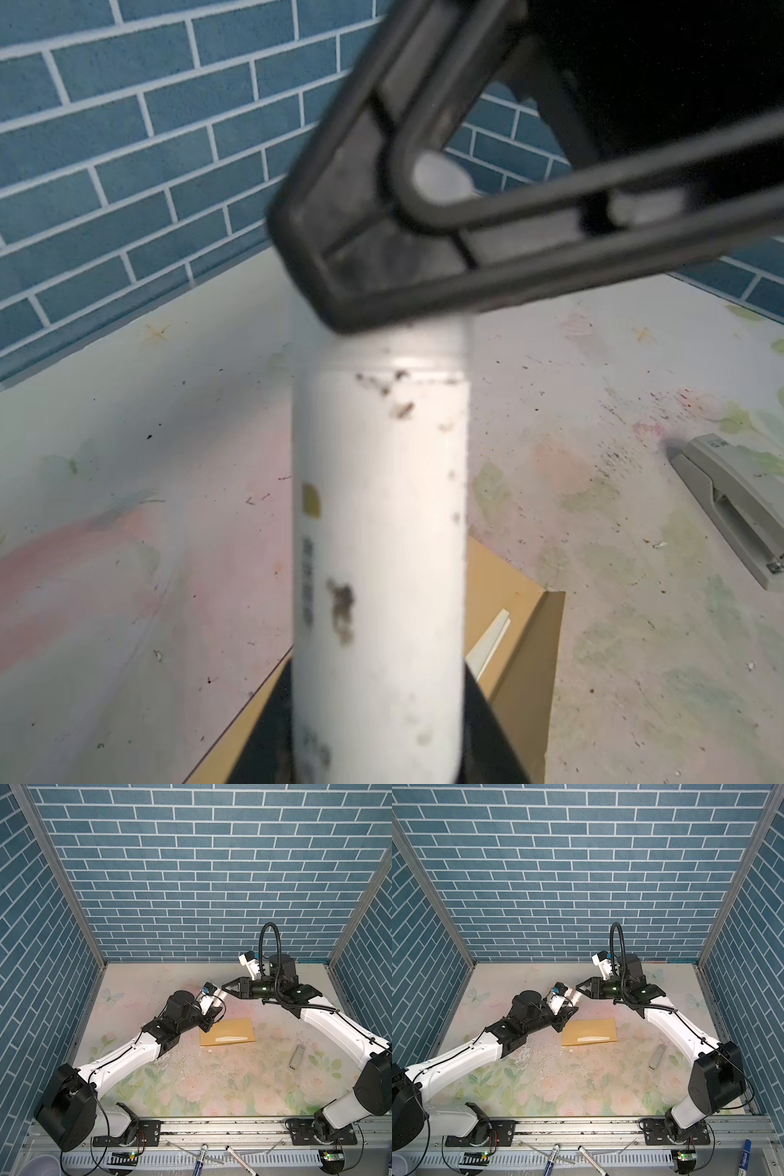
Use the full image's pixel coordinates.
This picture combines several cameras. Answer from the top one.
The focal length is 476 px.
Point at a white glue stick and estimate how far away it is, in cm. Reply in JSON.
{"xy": [379, 507], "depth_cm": 5.5}
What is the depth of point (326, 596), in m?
0.058
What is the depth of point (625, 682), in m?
0.291
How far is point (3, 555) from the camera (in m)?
0.335
